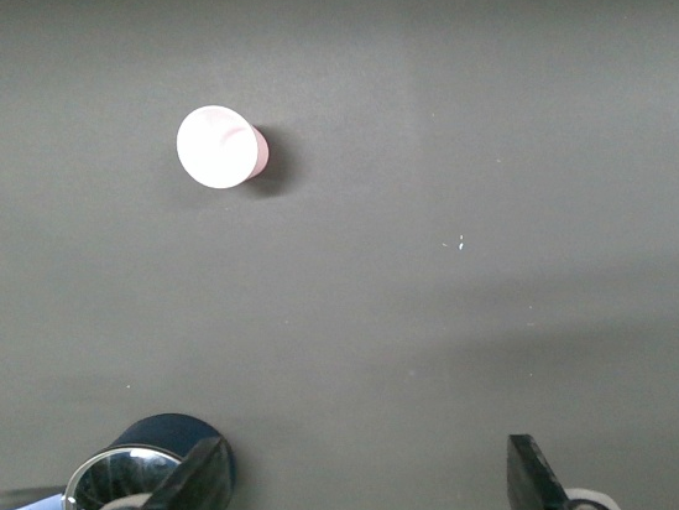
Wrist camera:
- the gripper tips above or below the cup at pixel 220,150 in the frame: Below.
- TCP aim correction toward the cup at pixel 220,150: 16.1 cm to the left, 16.6 cm up.
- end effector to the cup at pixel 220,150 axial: 30.7 cm.
